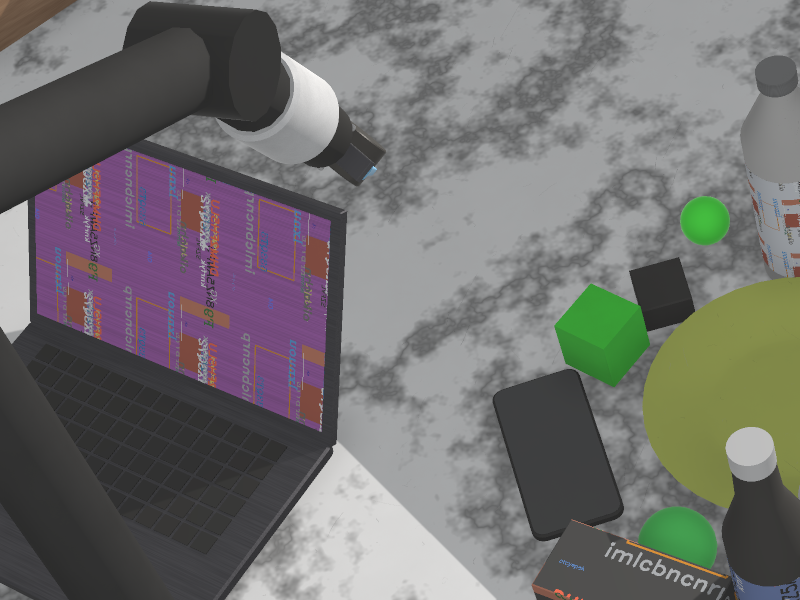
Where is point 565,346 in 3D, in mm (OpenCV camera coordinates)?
(129, 36, 1782)

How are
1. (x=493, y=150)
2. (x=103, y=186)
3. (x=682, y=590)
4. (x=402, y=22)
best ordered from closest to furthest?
(x=682, y=590) < (x=103, y=186) < (x=493, y=150) < (x=402, y=22)

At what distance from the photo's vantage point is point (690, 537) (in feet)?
5.28

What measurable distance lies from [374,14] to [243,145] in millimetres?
186

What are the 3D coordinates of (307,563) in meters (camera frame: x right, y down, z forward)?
(-0.071, 0.201, 1.741)

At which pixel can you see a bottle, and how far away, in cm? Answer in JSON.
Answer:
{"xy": [761, 521], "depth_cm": 146.1}

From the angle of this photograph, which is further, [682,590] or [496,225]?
[496,225]

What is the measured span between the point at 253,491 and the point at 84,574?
19.59 inches

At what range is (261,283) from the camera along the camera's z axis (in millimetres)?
1779

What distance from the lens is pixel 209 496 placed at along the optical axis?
1789mm

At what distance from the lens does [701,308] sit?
177.9 centimetres

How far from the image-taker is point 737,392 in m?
1.74

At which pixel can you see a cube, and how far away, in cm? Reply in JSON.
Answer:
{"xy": [602, 335], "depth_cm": 175.1}

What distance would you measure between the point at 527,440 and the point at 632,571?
20.6 cm

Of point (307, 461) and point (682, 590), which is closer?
point (682, 590)

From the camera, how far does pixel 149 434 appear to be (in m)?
1.84

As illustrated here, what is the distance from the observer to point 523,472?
1736 mm

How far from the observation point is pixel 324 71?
2090 mm

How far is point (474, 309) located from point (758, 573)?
448mm
